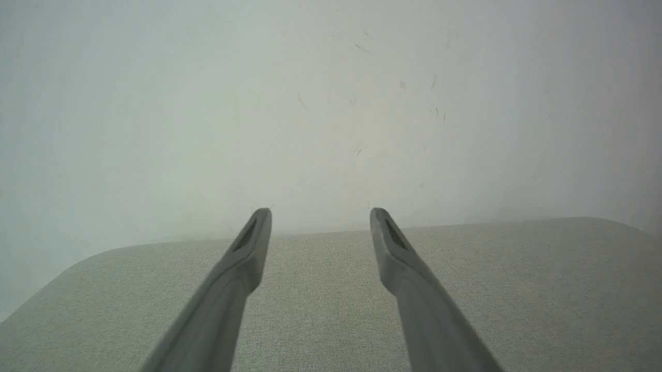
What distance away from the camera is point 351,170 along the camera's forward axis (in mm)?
569

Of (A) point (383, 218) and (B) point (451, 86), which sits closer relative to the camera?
(A) point (383, 218)

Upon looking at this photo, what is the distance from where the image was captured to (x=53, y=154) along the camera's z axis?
49.2 cm

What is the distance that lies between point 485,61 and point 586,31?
0.766ft

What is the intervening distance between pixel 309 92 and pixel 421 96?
228mm

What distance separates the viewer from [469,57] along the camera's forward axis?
0.505m

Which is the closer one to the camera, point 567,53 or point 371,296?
point 371,296

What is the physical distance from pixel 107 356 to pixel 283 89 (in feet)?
1.473

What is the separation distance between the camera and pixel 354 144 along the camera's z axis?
0.548 metres

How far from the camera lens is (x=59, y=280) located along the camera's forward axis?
1.202ft

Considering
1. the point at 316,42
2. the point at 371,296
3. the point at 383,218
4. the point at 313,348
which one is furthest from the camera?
the point at 316,42

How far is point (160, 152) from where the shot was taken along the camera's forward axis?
1.686 feet

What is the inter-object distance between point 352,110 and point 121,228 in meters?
0.571

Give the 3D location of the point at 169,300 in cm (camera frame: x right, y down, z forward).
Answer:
(-19.1, 14.5, 30.4)

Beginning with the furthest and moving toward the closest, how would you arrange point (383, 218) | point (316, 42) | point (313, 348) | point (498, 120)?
point (498, 120) → point (316, 42) → point (313, 348) → point (383, 218)

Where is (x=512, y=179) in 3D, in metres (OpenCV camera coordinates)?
(0.443, -0.002, 0.617)

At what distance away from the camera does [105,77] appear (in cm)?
45.5

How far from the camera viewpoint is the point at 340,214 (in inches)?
23.86

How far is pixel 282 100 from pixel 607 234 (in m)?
0.662

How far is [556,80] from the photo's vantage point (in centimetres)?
53.7

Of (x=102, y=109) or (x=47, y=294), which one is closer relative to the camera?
(x=47, y=294)

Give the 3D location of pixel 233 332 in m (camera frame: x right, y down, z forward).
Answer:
(-0.026, 0.041, 0.069)

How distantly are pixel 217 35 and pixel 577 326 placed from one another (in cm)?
64.6
